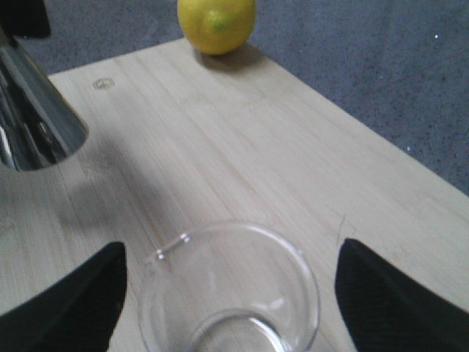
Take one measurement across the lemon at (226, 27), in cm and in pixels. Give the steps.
True size ≈ 6.0 cm
Opposite edges: (180, 27), (253, 27)
Size in pixels = 253 - 180 = 73 px
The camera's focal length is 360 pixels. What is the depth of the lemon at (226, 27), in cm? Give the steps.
Depth = focal length * true size / size in pixels = 360 * 6.0 / 73 = 29.6 cm
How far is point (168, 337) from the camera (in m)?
0.149
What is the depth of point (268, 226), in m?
0.189
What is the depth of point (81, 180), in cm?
22.3
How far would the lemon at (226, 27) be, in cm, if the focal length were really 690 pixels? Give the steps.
Depth = focal length * true size / size in pixels = 690 * 6.0 / 73 = 56.7 cm
